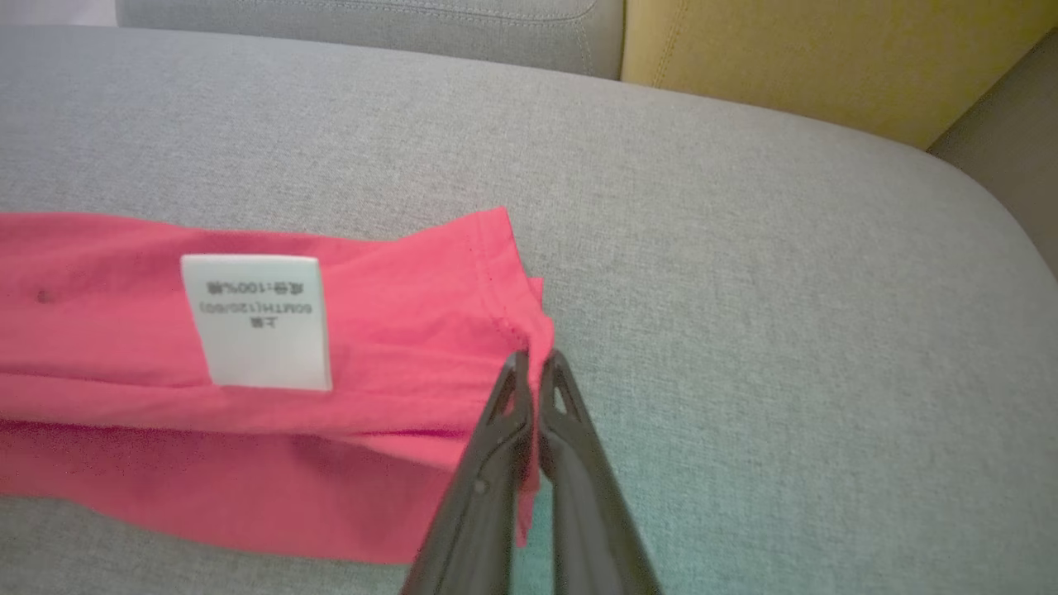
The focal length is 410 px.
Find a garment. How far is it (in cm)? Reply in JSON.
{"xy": [262, 469], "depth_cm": 12.4}
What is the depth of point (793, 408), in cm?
16.6
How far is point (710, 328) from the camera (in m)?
0.180
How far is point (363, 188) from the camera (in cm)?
20.0
